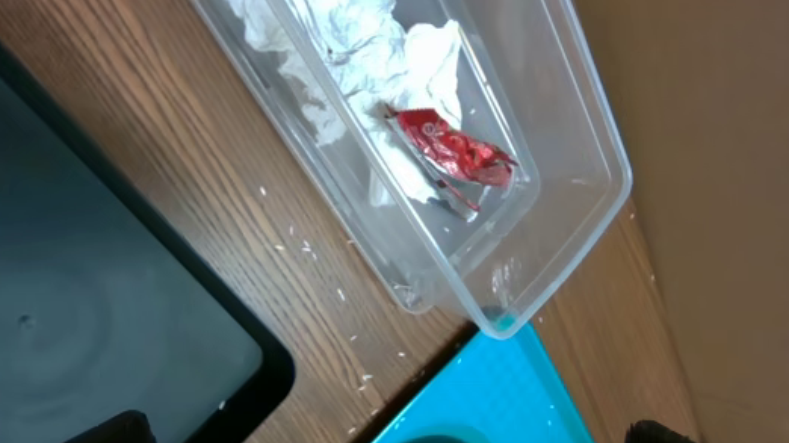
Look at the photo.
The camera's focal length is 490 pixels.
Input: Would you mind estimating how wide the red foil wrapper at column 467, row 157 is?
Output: about 3 centimeters
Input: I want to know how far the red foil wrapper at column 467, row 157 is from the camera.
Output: about 39 centimeters
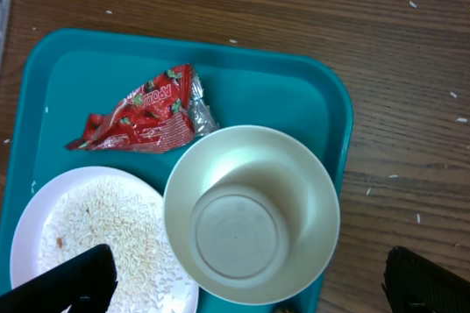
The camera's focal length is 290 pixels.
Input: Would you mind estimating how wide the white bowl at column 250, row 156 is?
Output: about 12 centimeters
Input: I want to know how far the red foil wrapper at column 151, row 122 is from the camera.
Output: about 22 centimeters
